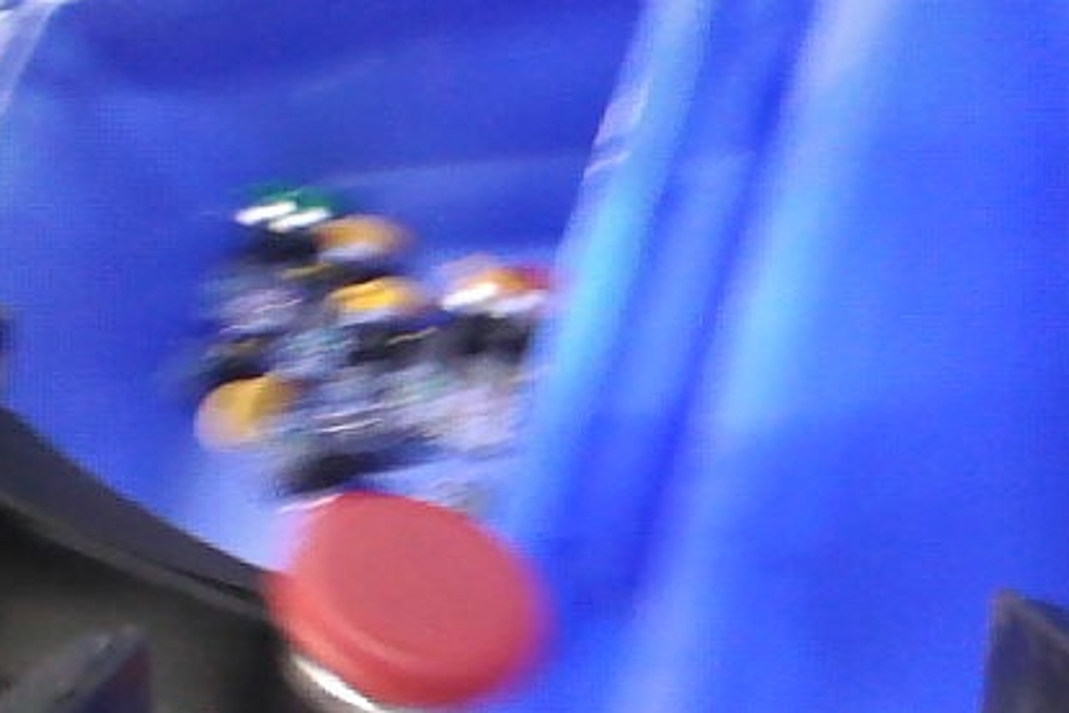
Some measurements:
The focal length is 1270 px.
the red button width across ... 1.4 inches
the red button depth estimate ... 6.8 inches
